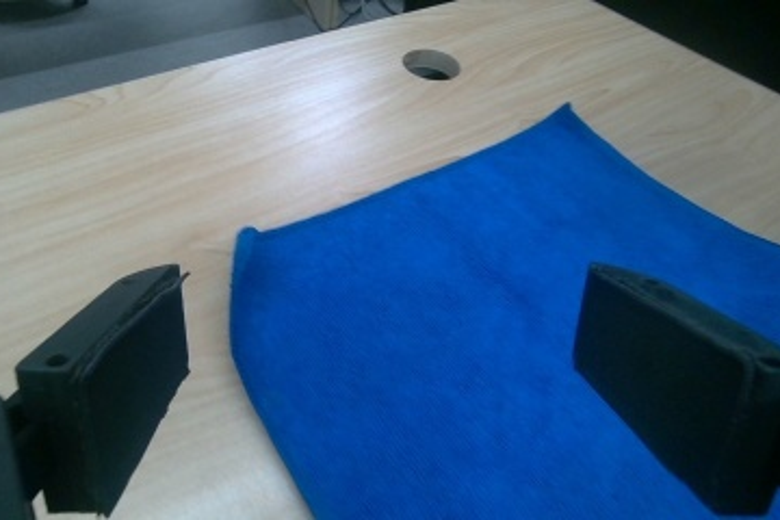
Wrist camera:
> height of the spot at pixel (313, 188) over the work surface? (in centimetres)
0.0 cm
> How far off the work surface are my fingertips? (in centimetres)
11.2 cm
